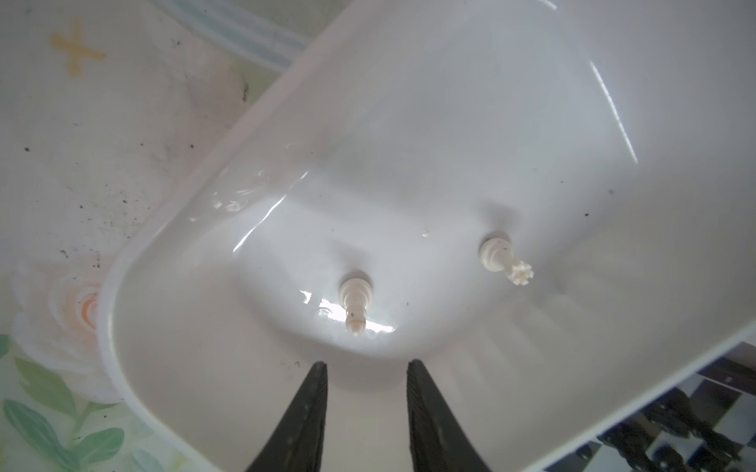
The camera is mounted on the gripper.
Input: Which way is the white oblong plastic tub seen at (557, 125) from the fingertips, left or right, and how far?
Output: About 9.8 cm right, I think.
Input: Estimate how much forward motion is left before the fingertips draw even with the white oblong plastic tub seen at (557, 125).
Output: Approx. 8.0 cm.
